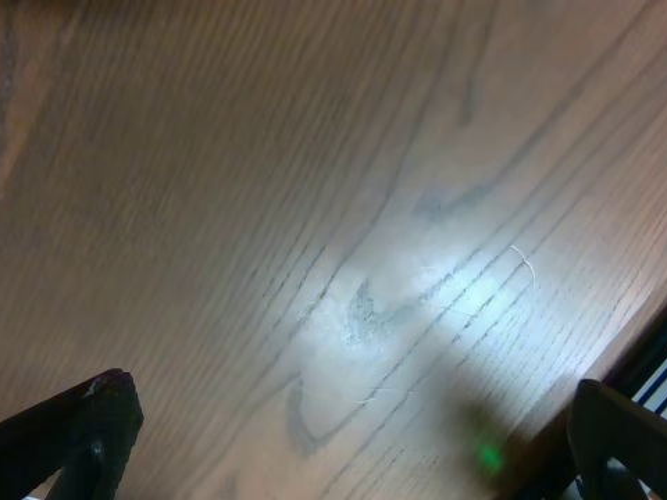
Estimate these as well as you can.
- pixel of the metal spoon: no metal spoon visible
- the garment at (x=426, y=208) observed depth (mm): no garment in this image
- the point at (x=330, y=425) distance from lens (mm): 286
